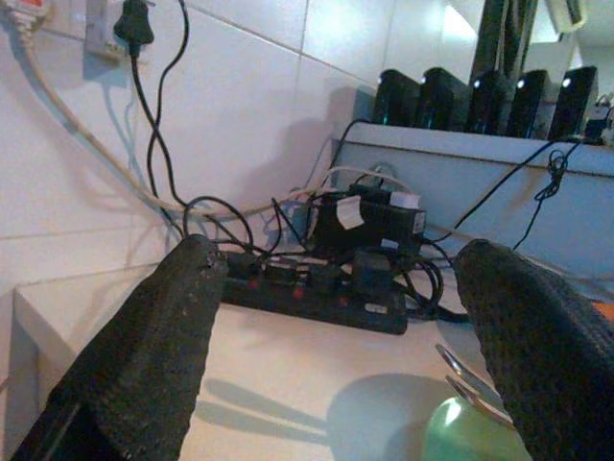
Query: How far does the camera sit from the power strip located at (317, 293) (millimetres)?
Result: 437 mm or so.
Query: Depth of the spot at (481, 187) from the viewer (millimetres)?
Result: It's roughly 597 mm from the lens.
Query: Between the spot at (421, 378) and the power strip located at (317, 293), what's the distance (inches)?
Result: That's roughly 5.6 in.
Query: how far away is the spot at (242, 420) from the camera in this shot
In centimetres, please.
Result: 27.2 cm, roughly.
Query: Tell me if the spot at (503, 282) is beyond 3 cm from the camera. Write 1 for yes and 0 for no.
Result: 1
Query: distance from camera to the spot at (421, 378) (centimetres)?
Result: It's 34.5 cm away.
